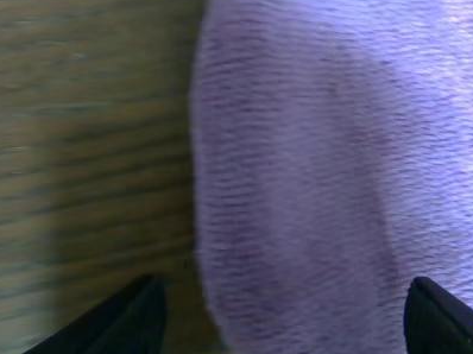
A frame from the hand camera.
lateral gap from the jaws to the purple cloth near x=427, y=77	right 4.3cm
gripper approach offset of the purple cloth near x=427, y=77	3.9cm
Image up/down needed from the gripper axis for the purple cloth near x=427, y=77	up
